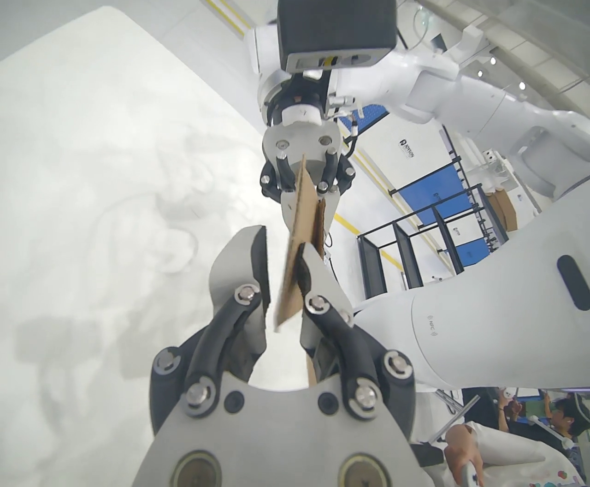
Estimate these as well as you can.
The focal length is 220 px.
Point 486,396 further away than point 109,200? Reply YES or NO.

YES

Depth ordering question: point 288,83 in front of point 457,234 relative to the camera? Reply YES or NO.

YES

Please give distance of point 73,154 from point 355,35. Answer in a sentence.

The distance from point 73,154 to point 355,35 is 33 cm.

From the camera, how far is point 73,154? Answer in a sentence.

In camera coordinates, point 73,154 has a depth of 25 cm.

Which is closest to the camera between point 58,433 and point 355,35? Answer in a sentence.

Out of point 58,433 and point 355,35, closest to the camera is point 355,35.

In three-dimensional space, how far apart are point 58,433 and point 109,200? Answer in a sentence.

Going straight from point 58,433 to point 109,200 covers 25 cm.

